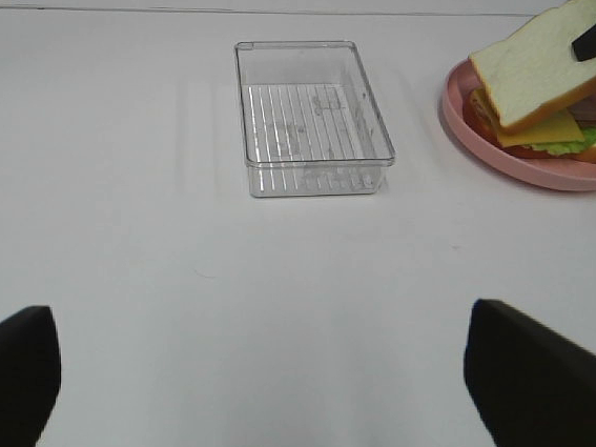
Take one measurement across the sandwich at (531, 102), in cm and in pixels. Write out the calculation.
Real size ≈ 13.6 cm
Edge pixels: (531, 19), (531, 157)
Apparent size = 157 − 19 = 138 px
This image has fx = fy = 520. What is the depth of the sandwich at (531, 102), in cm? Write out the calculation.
Distance = focal length × real size ÷ apparent size = 520 × 13.6 ÷ 138 = 51.2 cm
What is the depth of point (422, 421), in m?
0.354
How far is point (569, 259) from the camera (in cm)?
45.3
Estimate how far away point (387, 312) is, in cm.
40.8
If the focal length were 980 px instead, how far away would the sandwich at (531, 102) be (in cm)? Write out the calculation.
Distance = focal length × real size ÷ apparent size = 980 × 13.6 ÷ 138 = 96.6 cm
